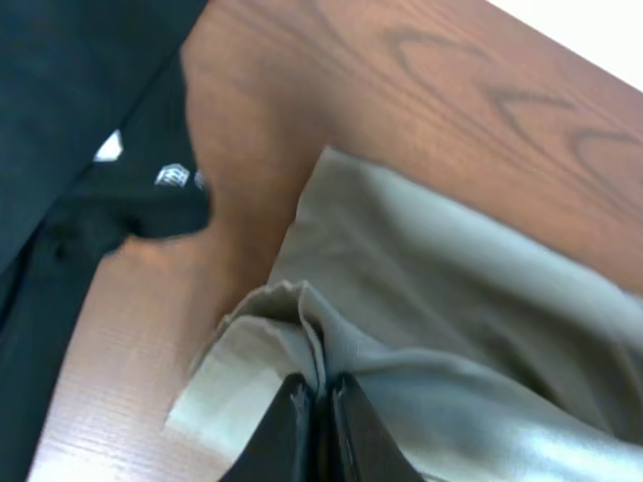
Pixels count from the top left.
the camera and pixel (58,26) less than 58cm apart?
yes
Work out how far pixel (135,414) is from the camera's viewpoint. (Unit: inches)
10.3in
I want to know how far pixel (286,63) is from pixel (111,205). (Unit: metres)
0.174m
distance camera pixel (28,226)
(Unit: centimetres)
23.8cm
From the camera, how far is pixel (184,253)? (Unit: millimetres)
290mm
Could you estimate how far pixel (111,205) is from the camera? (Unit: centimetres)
26.0cm
